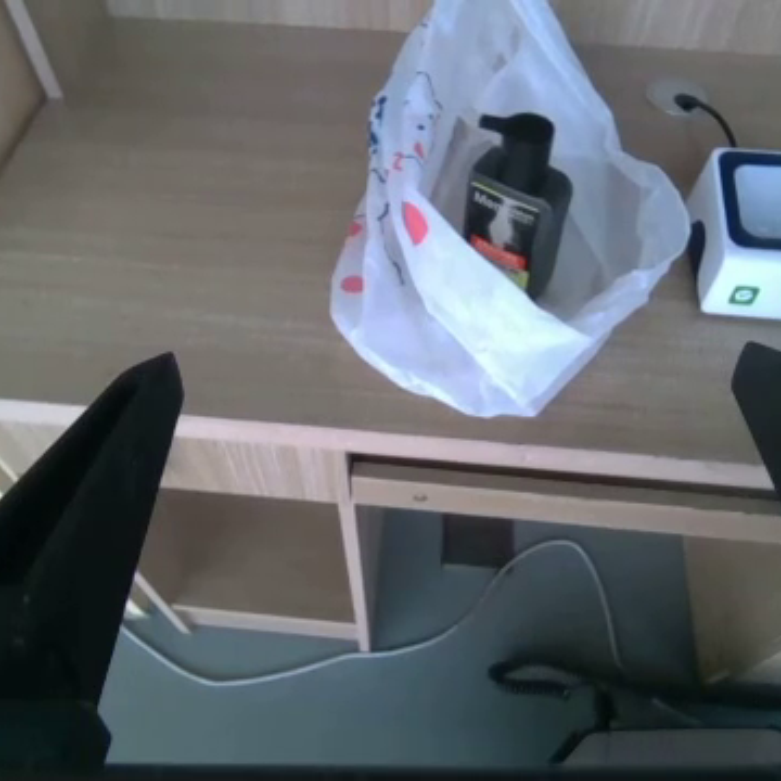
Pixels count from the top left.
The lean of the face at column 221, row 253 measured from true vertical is 90 degrees.
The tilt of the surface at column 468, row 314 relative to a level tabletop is 71 degrees.
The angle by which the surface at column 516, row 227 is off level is 88 degrees.
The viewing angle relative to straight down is 35 degrees.
